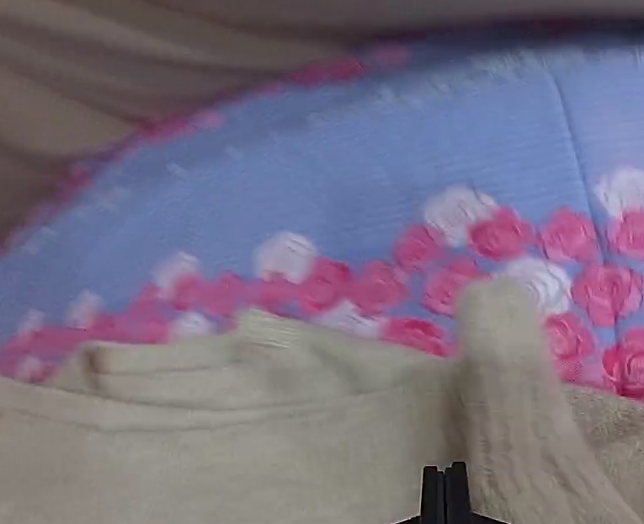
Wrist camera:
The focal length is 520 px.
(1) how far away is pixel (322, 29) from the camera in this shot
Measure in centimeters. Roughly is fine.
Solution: Looks like 43 centimeters.
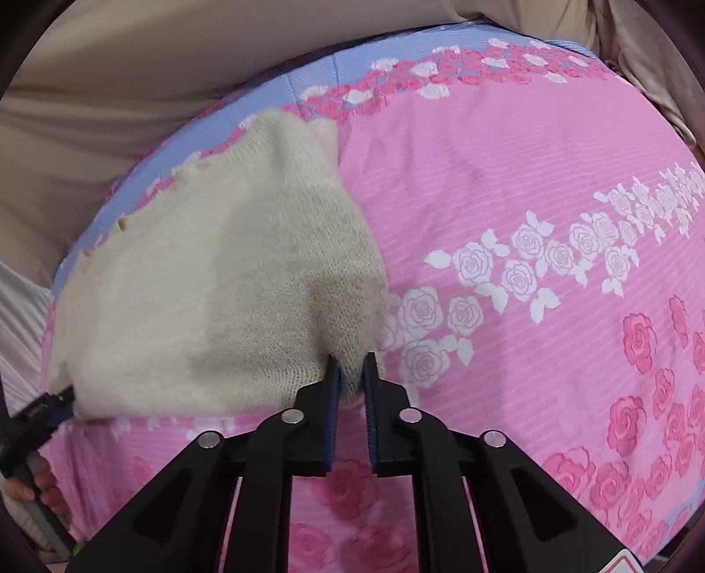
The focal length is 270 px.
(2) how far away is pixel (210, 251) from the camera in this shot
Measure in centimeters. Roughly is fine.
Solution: Looks like 19 centimeters.
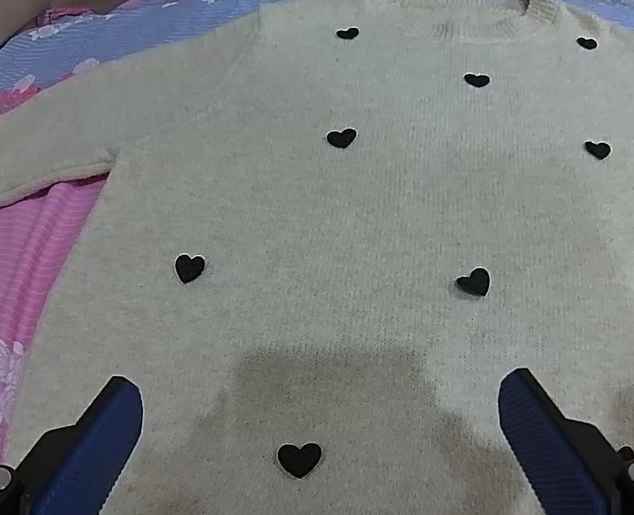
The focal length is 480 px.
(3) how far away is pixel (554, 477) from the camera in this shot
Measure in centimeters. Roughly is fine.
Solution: Looks like 8 centimeters.
